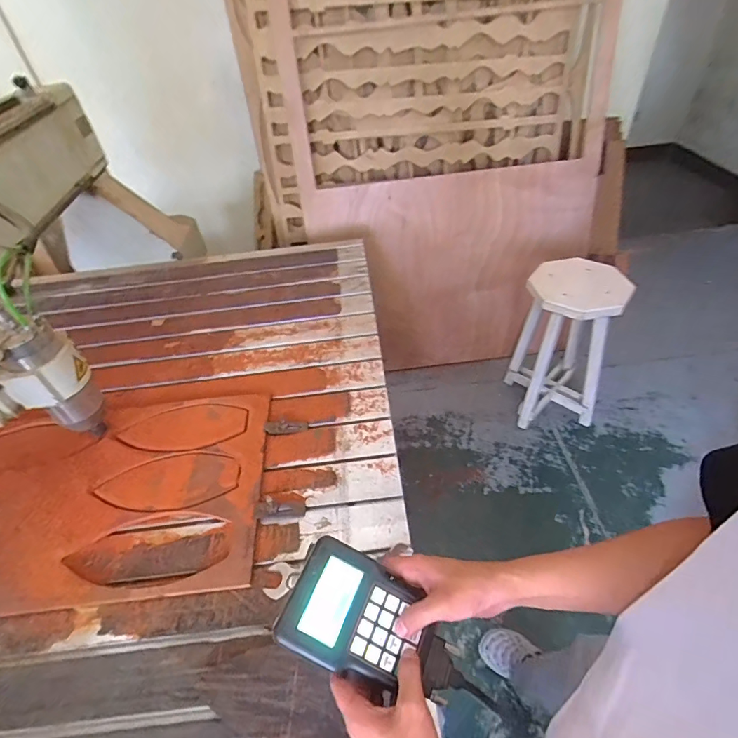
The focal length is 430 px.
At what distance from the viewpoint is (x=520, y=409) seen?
182.6cm

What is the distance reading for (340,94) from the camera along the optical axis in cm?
167.3

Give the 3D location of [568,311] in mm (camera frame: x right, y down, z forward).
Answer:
(664, -193, 1432)

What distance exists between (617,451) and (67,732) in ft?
5.889

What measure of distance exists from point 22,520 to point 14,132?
973 millimetres

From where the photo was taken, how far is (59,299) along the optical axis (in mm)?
1445

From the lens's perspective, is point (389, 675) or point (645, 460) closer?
point (389, 675)

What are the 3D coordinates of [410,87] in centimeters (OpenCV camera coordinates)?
(15.8, -106.7, 163.0)

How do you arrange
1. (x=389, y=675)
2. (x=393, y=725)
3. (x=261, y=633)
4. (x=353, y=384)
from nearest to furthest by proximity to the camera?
1. (x=393, y=725)
2. (x=389, y=675)
3. (x=261, y=633)
4. (x=353, y=384)

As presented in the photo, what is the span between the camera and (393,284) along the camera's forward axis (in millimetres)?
1911

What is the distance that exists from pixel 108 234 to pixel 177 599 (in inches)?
50.43

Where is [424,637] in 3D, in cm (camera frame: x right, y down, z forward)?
(5.6, 27.1, 43.4)

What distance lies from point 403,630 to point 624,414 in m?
1.771

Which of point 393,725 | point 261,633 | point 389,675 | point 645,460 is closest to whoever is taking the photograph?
point 393,725

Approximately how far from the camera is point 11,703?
0.652 meters

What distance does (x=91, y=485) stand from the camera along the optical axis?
2.954 ft

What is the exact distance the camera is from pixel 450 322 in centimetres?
201.2

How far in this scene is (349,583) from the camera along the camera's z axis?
0.457 meters

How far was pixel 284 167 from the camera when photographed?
5.849ft

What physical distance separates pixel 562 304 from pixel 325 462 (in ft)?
3.224

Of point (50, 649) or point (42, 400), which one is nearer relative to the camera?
point (50, 649)

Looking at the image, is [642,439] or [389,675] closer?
[389,675]

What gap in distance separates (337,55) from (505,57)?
2.052 feet
